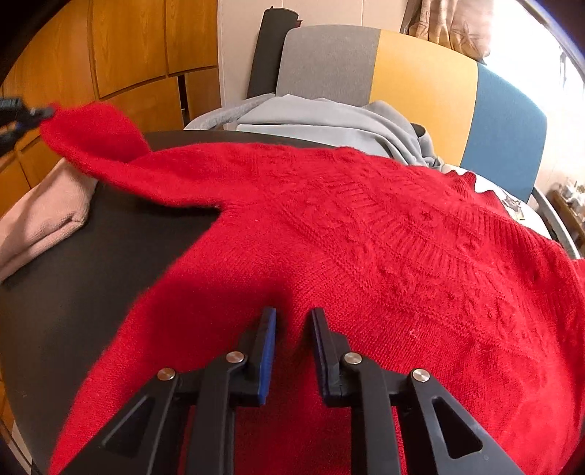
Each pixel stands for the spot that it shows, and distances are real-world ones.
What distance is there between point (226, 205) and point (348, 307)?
134 mm

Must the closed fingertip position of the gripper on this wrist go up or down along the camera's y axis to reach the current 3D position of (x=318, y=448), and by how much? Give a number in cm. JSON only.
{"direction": "down", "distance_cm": 5.5}

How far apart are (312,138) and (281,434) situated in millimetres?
558

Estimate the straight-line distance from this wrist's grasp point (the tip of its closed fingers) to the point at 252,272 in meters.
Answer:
0.04

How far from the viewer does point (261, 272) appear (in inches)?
5.53

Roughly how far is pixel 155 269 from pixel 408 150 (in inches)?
25.59

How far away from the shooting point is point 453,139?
1.810 feet

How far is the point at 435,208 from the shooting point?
7.36 inches

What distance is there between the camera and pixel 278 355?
0.348ft

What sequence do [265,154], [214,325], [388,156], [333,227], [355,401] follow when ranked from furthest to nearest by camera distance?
[388,156] > [265,154] > [333,227] > [214,325] > [355,401]

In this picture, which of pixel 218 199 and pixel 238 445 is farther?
pixel 218 199

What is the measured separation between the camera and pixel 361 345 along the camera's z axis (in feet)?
0.34

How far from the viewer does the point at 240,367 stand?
7.1 centimetres

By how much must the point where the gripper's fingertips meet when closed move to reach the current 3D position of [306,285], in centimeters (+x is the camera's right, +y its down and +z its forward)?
(0.7, -1.9, 0.0)

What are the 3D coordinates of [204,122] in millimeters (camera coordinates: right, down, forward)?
(-240, -367, 504)

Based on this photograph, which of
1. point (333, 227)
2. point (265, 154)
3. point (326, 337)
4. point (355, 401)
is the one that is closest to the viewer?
point (355, 401)

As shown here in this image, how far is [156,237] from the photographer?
0.18 m

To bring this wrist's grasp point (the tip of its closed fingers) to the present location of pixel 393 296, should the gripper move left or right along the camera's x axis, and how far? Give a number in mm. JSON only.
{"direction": "right", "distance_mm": 60}

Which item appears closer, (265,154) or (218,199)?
(218,199)

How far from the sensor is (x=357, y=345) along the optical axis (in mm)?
105

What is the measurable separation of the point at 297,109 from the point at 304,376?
0.69 metres

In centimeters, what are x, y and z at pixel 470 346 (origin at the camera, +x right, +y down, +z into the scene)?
(10.7, 5.4, 9.5)

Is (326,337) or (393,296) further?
(393,296)

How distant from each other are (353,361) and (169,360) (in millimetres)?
96

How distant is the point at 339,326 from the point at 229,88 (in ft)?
4.54

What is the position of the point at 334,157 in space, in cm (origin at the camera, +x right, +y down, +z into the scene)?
(4.9, -11.5, 24.2)

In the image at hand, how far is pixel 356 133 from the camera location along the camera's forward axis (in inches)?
19.43
